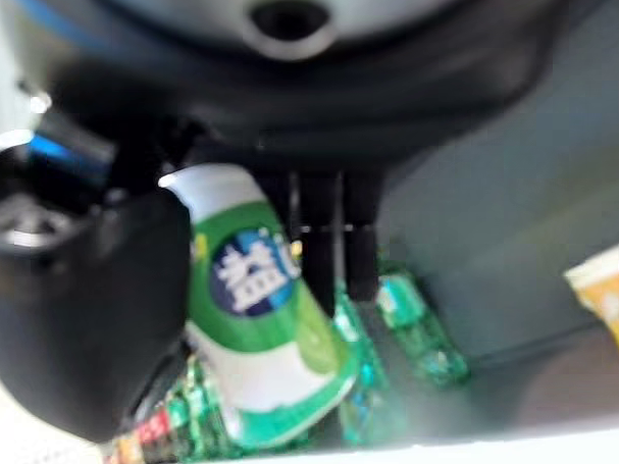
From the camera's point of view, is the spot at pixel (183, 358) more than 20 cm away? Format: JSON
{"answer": false}
